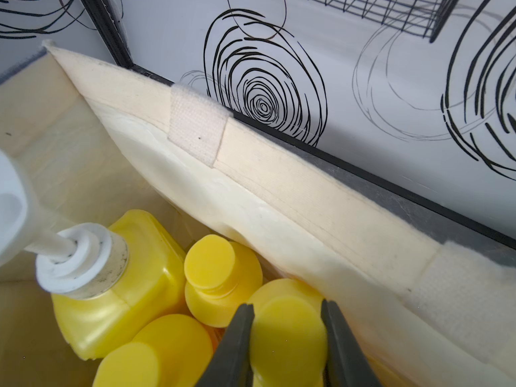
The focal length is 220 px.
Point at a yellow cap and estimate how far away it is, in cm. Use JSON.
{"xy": [129, 368], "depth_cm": 10.0}
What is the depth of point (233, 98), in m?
0.544
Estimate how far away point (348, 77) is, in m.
0.380
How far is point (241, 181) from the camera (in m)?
0.132
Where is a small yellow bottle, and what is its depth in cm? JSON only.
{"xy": [289, 337], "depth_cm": 7.6}
